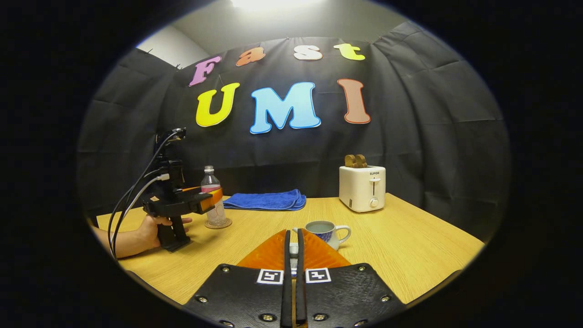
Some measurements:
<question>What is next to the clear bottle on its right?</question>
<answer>A folded blue cloth is to the right of the bottle.</answer>
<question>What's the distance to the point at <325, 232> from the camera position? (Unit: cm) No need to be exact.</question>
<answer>Close to 23 cm.</answer>
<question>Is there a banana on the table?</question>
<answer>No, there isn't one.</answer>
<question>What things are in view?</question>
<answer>A toaster, a mug, a blue cloth, a bottle, a wooden table, colourful letters, a black curtain, a hand holding a black device, and a gripper are in view.</answer>
